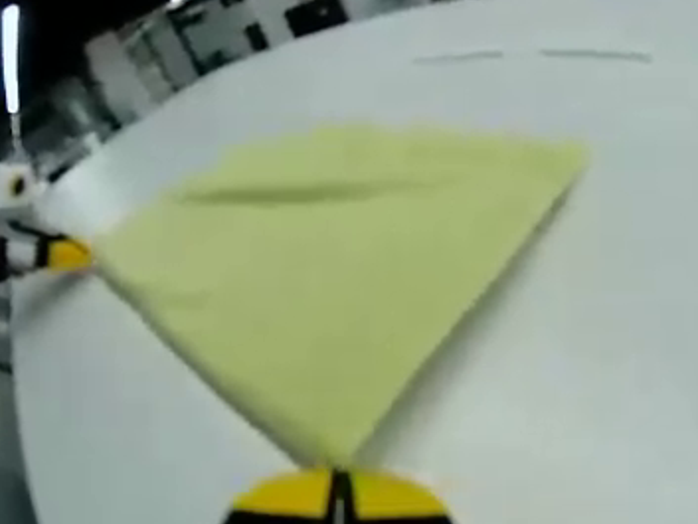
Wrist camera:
Operator: which is deeper the spot at (x=562, y=418) or the spot at (x=216, y=319)
Robot: The spot at (x=216, y=319).
Operator: Give the 3D distance separating the spot at (x=226, y=436) and the garment at (x=333, y=260). (in centimeters)
Robot: 9.7 cm.
Operator: What depth would a depth sensor at the camera report for the garment at (x=333, y=260)? (in centimeters)
Robot: 20.3 cm.
Operator: I need to know which of the spot at (x=167, y=182) and the spot at (x=129, y=394) is farther from the camera.
Robot: The spot at (x=167, y=182).
